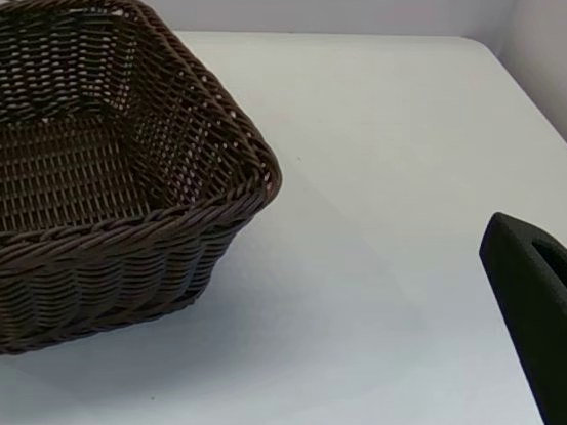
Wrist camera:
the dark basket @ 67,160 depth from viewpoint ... 49.3 centimetres.
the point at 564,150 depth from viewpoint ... 59.4 centimetres.
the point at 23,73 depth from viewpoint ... 52.1 centimetres.
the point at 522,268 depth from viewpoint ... 11.8 centimetres.
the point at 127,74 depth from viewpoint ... 53.3 centimetres.
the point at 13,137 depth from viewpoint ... 51.1 centimetres.
